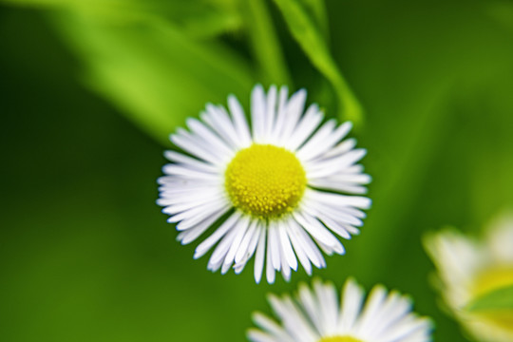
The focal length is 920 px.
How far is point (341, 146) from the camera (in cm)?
7.1
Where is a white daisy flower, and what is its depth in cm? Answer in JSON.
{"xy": [264, 184], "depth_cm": 7.1}
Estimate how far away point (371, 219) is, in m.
0.087
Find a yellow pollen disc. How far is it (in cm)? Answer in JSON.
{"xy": [265, 180], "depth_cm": 7.2}
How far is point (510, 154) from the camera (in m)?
0.102
